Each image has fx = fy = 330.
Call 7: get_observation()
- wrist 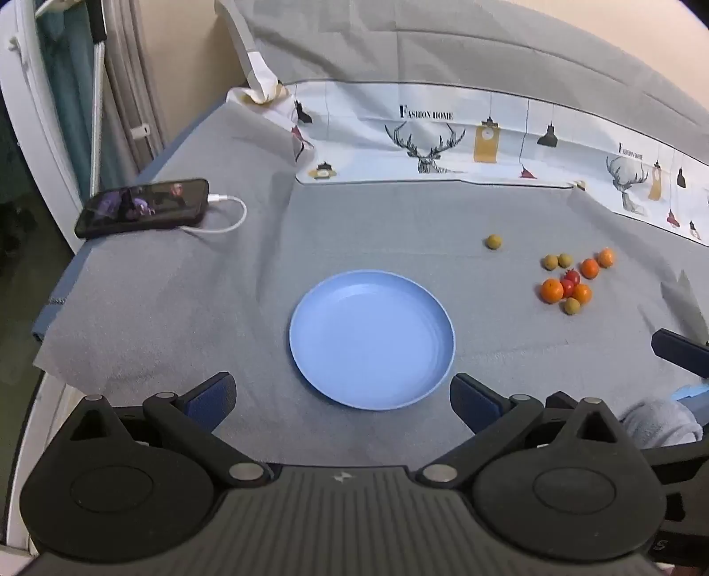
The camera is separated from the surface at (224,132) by 42.8 cm.
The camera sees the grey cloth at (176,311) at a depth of 27.6 cm.
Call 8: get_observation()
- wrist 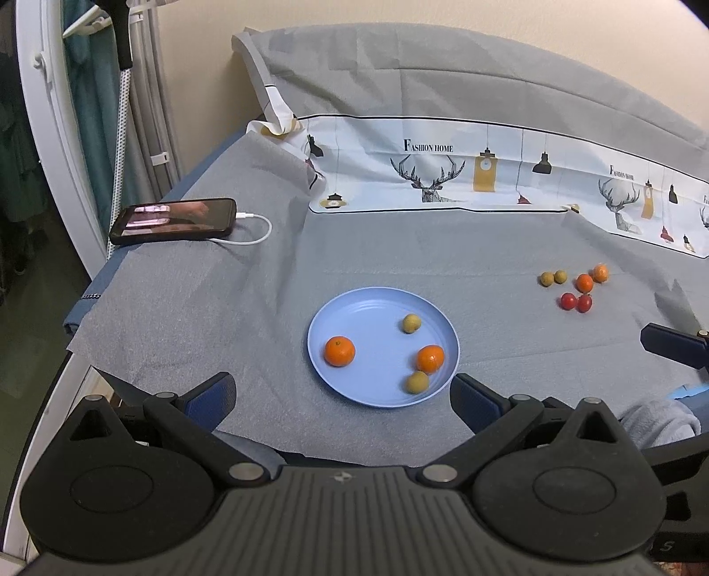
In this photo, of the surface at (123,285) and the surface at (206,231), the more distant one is the surface at (206,231).
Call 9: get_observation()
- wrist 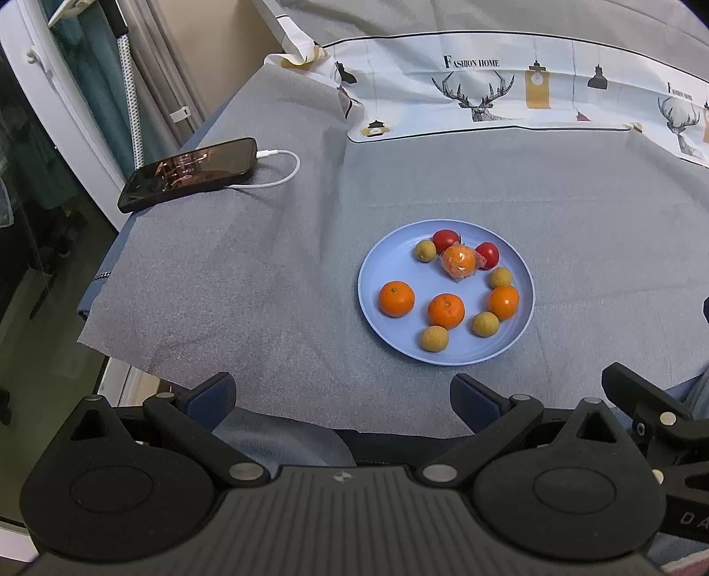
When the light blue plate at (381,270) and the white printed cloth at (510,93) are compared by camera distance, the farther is the white printed cloth.
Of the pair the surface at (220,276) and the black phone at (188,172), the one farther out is the black phone at (188,172).
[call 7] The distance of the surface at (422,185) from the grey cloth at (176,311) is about 54.2 cm.
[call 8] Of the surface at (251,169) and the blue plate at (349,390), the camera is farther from the surface at (251,169).
